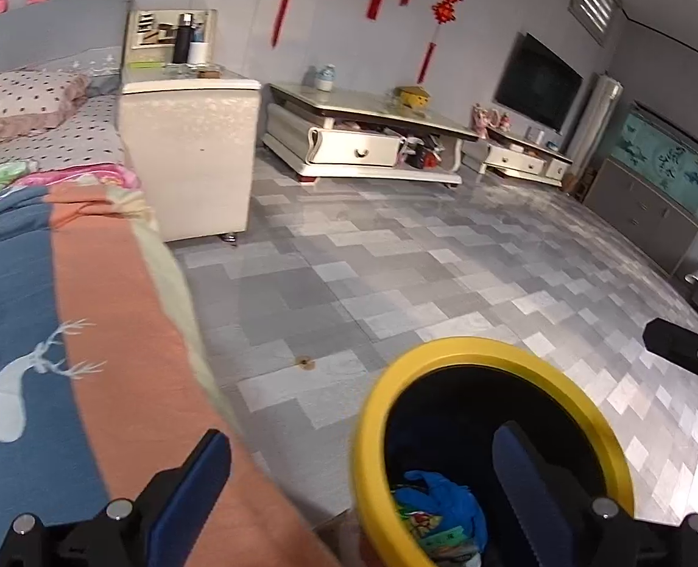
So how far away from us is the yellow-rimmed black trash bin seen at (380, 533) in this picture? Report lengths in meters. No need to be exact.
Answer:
0.19 meters
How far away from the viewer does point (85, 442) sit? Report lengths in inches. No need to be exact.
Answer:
8 inches
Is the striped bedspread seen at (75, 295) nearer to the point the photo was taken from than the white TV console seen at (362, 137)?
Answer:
Yes
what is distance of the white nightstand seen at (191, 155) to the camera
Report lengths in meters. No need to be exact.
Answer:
1.07 meters
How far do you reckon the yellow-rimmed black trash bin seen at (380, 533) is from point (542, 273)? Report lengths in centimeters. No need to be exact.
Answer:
202 centimeters
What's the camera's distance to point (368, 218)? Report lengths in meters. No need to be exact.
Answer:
1.81 meters
